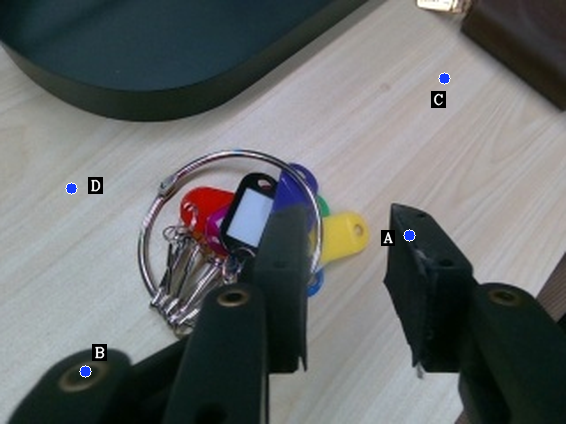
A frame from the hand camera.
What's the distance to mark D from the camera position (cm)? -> 18.8 cm
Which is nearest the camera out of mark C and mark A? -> mark A
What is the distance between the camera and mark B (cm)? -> 5.8 cm
